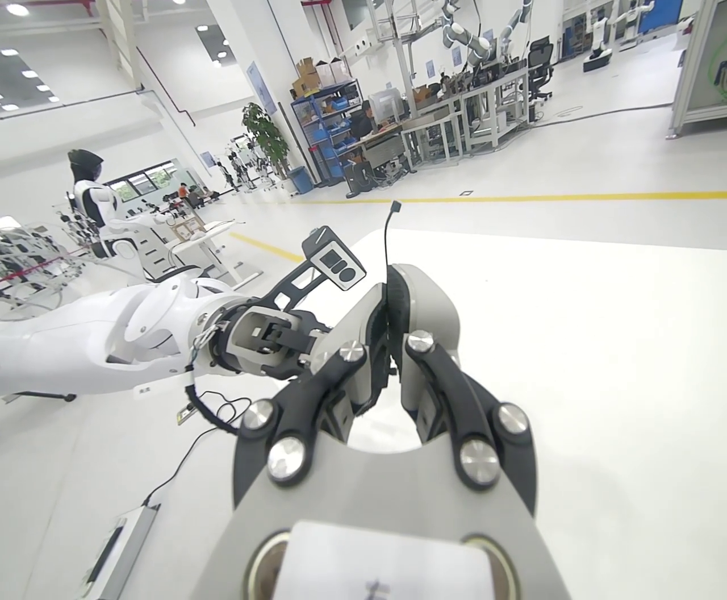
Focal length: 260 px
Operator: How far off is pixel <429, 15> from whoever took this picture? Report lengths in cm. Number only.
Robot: 355.2
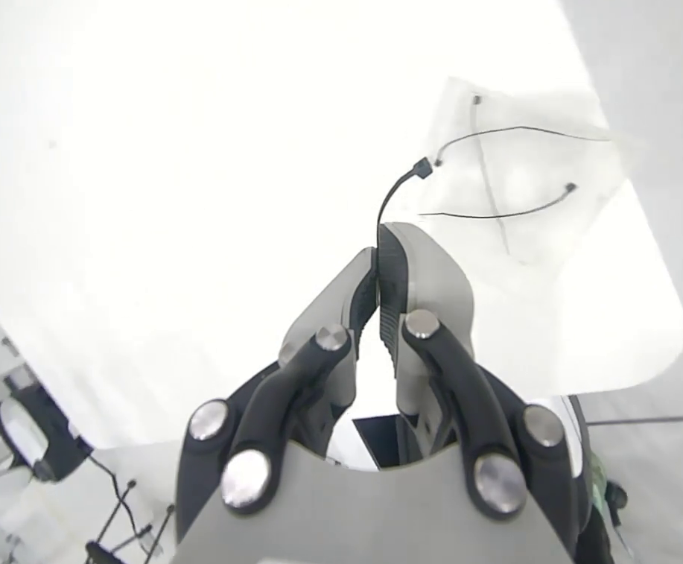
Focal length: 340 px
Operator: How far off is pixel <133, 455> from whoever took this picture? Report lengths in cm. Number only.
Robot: 267.8
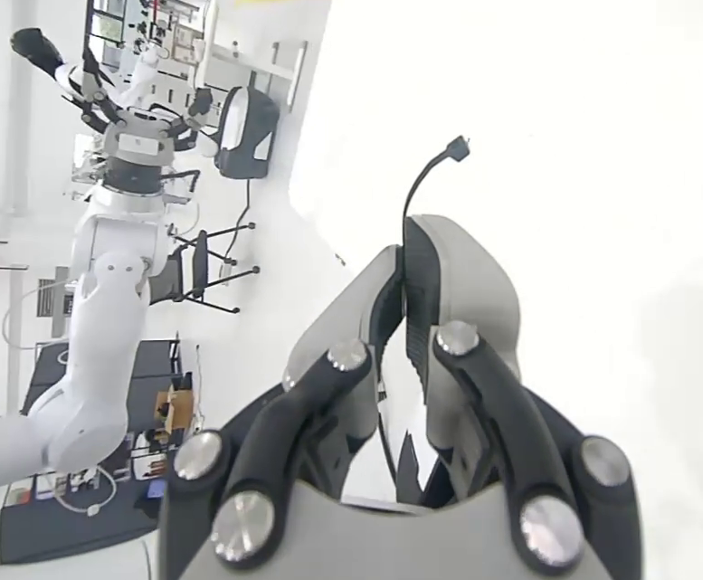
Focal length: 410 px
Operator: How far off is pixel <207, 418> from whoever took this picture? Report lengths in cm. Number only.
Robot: 408.6
